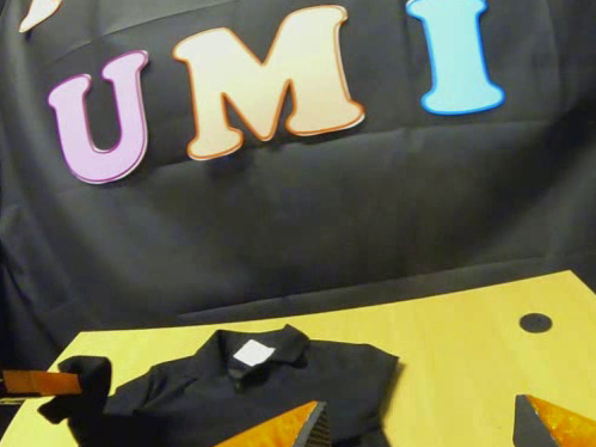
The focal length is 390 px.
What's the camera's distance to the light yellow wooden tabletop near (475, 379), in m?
0.437m
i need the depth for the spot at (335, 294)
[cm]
86.5cm
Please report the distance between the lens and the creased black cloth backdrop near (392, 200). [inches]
30.9in
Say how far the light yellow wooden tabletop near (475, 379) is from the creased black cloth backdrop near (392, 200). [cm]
45.2cm
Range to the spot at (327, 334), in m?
0.641m
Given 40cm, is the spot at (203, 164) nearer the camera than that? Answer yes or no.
no
